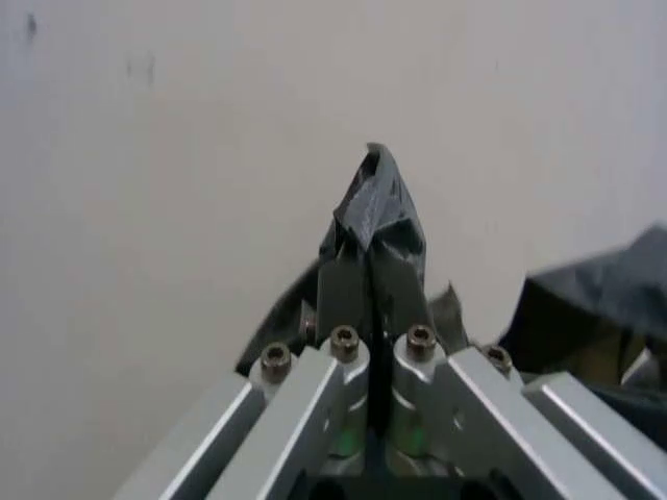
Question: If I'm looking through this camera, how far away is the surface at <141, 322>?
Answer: 14.5 inches

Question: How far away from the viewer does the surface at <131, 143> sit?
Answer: 14.0 inches

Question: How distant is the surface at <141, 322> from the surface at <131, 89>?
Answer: 7.3 inches

